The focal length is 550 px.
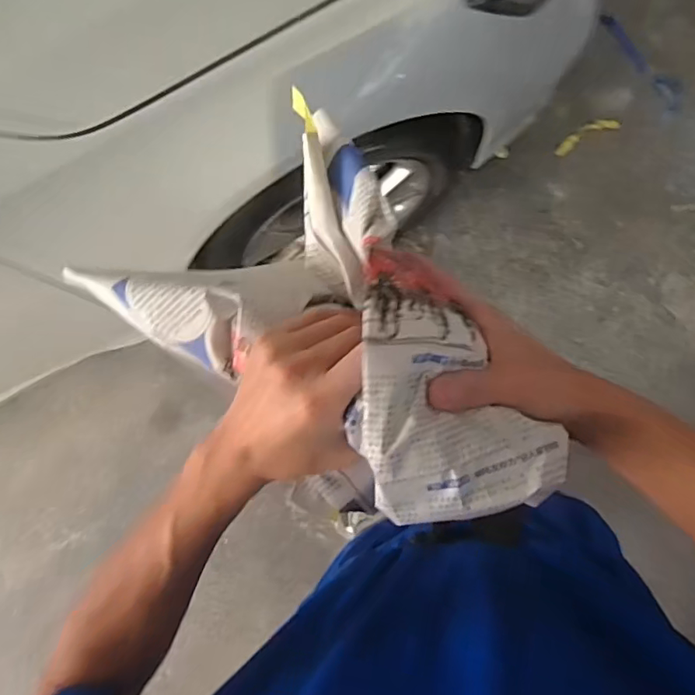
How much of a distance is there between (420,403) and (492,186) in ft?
4.369

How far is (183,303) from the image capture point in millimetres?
363

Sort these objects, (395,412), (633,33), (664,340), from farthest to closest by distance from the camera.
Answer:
(633,33)
(664,340)
(395,412)

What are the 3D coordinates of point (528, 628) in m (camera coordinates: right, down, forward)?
(0.114, 0.177, 0.346)

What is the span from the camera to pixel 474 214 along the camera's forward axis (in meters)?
1.500

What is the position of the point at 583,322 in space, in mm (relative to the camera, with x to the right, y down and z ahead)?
(612, -66, 1424)

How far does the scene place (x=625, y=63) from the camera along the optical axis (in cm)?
150.1

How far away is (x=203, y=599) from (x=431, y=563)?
1090mm

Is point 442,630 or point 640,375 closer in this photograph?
point 442,630

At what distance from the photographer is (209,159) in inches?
35.54

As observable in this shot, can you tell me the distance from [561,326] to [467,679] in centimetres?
126.3

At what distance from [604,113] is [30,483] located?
2.014 m

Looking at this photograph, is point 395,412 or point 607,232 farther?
point 607,232

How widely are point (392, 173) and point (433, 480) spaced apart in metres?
0.984

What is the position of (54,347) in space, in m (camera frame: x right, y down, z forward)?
(-0.762, 0.001, 1.429)

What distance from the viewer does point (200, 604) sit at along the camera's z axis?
1.369 metres

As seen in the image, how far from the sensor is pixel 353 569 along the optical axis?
506 mm

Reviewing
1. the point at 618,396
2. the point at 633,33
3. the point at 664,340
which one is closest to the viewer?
the point at 618,396

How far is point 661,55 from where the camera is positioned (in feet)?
4.934

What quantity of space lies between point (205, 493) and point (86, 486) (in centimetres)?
143.7

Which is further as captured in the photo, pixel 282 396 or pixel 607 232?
pixel 607 232

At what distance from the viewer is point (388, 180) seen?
3.849 feet

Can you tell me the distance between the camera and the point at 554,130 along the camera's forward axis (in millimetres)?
1505
